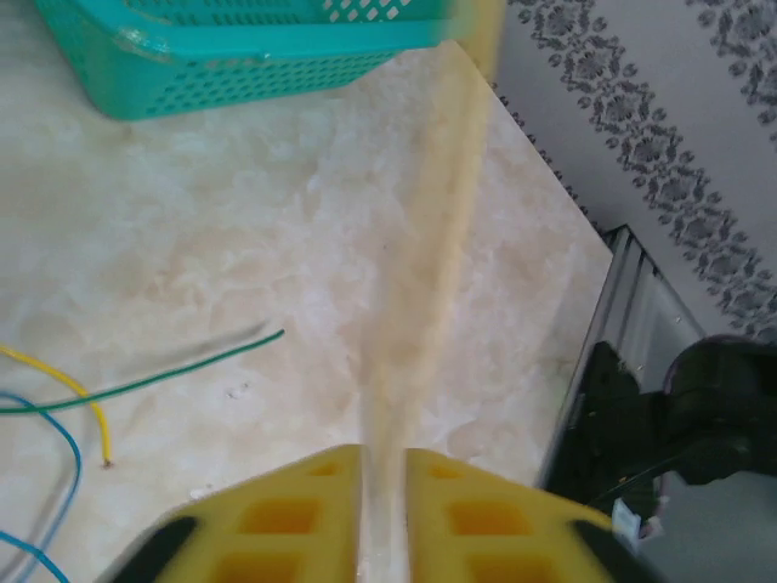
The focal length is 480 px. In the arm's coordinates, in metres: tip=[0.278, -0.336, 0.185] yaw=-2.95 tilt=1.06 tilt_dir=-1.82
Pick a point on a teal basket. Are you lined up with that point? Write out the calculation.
Teal basket: at (324, 54)
Spot straight below the gripper: (161, 500)
Gap right in the image ~ 0.008 m
Gap up in the image ~ 0.190 m
Image right, in the arm's axes = (cos(yaw), sin(yaw)) = (cos(-2.95), sin(-2.95)) = (-0.982, -0.190)
Image up, in the arm's axes = (-sin(yaw), cos(yaw)) = (0.190, -0.982)
Move = gap right * image right + gap up * image up = 0.008 * (-0.982, -0.190) + 0.190 * (0.190, -0.982) = (0.028, -0.188) m
Goal = tip + move = (0.278, -0.336) + (0.028, -0.188) = (0.306, -0.524) m
Length of the move = sqrt(0.028**2 + (-0.188)**2) = 0.190 m
Lined up (within 0.02 m)? 0.190 >= 0.02, so no
